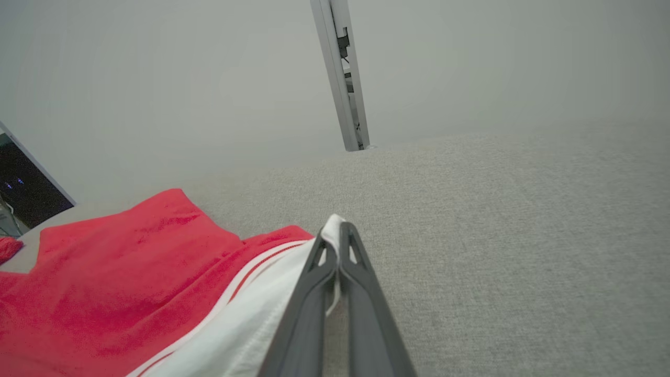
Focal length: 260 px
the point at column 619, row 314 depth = 13 cm
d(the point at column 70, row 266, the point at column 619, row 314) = 39 cm
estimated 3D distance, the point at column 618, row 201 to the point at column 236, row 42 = 66 cm
